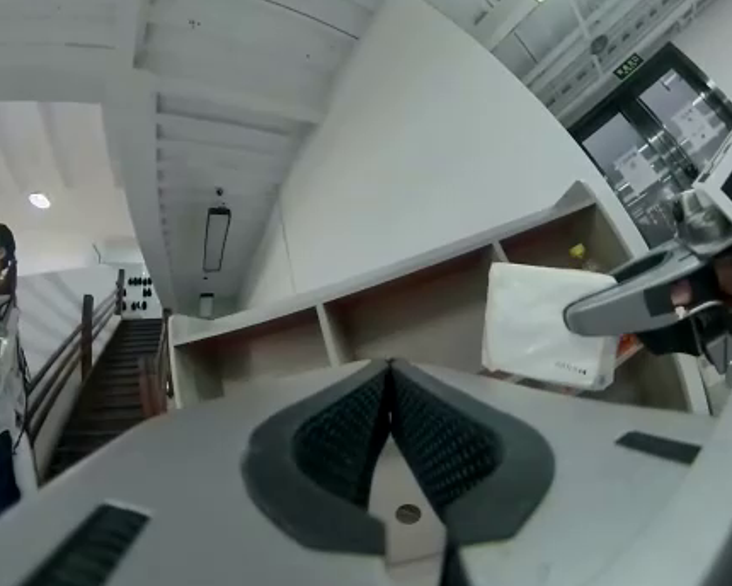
<question>distance camera the pack near (549, 326)
Don't use digits.</question>
<answer>one hundred seventy-seven millimetres</answer>
<question>Which of the surface at (594, 331) or the surface at (280, 96) is the shorter distance from the camera?</question>
<answer>the surface at (594, 331)</answer>
<question>How much farther from the viewer is the surface at (343, 31) than the surface at (227, 339)? Don't use digits.</question>
<answer>five hundred forty-three millimetres</answer>
<question>Looking at this photo, is the surface at (196, 186) farther from the camera than the surface at (346, 183)?</question>
<answer>yes</answer>
<question>Is the surface at (610, 149) nearer than 4000 millimetres to the camera or not?</question>
<answer>yes</answer>
<question>What distance separates the surface at (280, 96) from the pack near (549, 326)? Don't use digits.</question>
<answer>one thousand eight hundred thirty-nine millimetres</answer>
